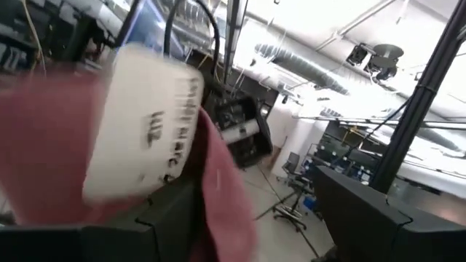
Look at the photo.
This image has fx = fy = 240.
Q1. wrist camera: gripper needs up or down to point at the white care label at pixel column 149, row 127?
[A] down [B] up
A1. B

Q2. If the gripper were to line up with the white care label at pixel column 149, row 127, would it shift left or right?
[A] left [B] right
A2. A

